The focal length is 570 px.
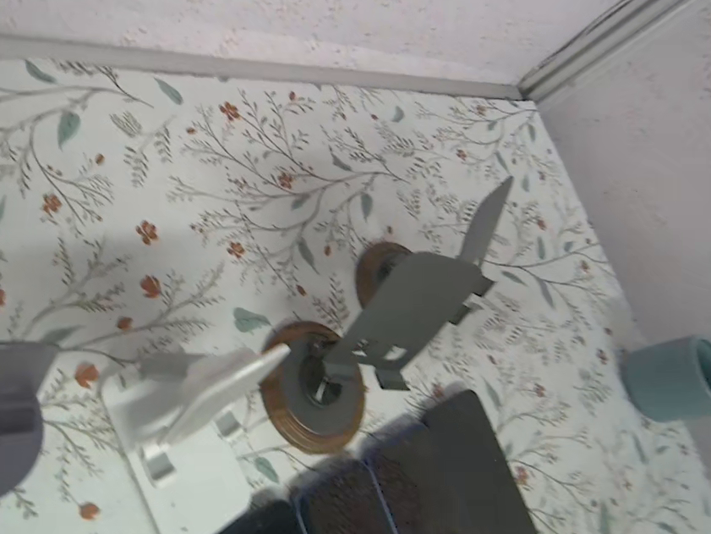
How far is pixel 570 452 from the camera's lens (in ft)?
2.00

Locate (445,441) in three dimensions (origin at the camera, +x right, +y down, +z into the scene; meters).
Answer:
(0.066, 0.133, 0.497)

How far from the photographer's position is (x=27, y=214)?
1.119 feet

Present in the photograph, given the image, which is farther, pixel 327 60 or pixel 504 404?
pixel 327 60

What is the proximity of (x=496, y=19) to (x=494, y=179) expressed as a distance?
17.3cm

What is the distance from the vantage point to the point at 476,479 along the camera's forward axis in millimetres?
505

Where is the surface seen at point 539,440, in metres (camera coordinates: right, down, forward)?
(0.162, 0.150, 0.588)

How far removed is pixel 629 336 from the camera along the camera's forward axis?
76.0 cm

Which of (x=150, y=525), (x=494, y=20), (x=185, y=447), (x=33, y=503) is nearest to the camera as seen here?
(x=33, y=503)

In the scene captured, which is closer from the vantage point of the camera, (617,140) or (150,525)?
(150,525)

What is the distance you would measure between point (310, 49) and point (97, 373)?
15.52 inches

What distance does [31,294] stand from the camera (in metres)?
0.33

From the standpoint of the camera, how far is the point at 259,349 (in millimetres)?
424

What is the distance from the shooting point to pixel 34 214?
34.4 cm

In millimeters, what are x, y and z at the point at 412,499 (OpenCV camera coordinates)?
(36, 164, 455)

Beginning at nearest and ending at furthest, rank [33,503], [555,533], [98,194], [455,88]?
[33,503] < [98,194] < [555,533] < [455,88]

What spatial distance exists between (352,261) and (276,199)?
8.7 cm

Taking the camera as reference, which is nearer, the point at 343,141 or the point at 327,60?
the point at 343,141

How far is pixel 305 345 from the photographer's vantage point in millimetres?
439

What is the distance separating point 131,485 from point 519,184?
0.56 meters

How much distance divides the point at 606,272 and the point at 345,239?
40.4cm

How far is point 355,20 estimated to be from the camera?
0.59 metres

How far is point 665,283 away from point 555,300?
20.3 centimetres
